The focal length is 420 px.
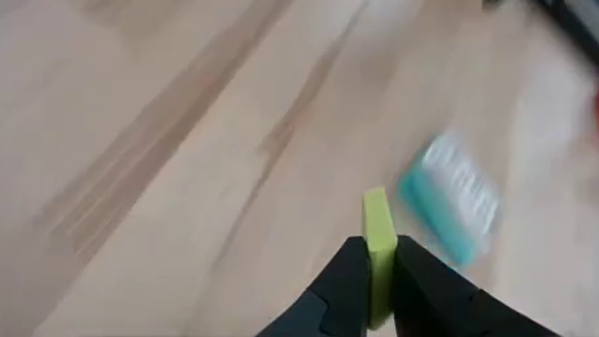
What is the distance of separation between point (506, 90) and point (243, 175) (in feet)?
1.051

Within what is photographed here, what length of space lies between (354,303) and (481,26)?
1.500ft

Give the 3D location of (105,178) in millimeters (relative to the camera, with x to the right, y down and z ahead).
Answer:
(-87, 5, 197)

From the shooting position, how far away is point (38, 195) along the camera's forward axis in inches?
7.13

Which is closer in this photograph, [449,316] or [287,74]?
[449,316]

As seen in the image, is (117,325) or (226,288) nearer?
(117,325)

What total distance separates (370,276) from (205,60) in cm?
19.7

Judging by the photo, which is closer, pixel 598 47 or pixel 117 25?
pixel 117 25

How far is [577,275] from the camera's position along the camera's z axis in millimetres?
361

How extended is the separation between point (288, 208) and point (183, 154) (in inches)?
2.49

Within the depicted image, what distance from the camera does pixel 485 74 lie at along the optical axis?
0.408 m

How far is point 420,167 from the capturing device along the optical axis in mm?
284

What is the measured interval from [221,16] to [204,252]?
147 millimetres

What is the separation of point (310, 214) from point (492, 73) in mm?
288

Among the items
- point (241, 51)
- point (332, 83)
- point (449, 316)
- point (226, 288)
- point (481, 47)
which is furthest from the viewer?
point (481, 47)

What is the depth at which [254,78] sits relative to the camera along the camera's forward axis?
0.261 meters

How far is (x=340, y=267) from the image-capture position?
84 mm

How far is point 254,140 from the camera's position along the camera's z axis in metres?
0.244

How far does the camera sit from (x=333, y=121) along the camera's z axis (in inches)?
11.04

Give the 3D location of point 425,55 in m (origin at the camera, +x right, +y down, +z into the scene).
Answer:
(0.113, -0.101, 0.366)

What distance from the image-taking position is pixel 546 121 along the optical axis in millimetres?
440

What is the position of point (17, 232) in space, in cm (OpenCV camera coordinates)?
(-11.0, 2.5, 17.3)

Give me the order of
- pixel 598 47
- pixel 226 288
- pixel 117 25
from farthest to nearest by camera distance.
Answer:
pixel 598 47, pixel 117 25, pixel 226 288
